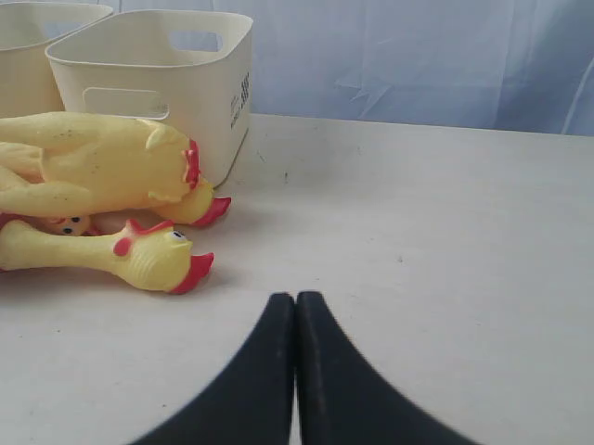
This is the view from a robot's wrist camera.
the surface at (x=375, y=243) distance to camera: 43 cm
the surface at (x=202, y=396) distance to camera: 7 cm
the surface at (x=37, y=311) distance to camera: 35 cm
